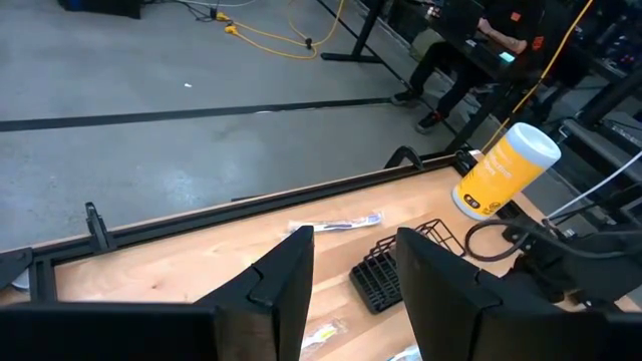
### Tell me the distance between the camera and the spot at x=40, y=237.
1.18 m

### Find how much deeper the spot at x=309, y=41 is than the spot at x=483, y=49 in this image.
1.04 m

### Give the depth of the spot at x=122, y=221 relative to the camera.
1.32 m

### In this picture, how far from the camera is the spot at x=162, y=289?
0.42 m

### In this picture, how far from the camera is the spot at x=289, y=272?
0.07 m

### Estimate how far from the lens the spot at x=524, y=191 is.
2.58 m

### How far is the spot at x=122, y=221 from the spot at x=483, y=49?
2.16 m

